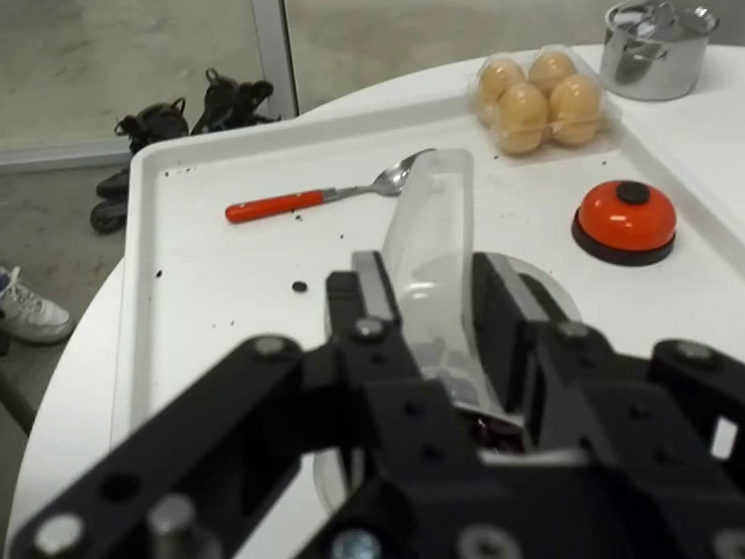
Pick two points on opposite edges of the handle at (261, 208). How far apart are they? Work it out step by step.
Actual size ≈ 8.6 cm
Opposite edges: (226, 215), (324, 197)
Size in pixels = √((324 - 226)² + (215 - 197)²) = 100 px
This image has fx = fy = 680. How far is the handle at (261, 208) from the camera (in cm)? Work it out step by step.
Distance = focal length · actual size / size in pixels = 680 · 8.6 / 100 = 58.5 cm
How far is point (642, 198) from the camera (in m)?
0.49
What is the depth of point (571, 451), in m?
0.10
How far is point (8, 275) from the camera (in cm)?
141.3
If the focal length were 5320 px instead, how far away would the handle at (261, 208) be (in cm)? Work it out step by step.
Distance = focal length · actual size / size in pixels = 5320 · 8.6 / 100 = 457.5 cm
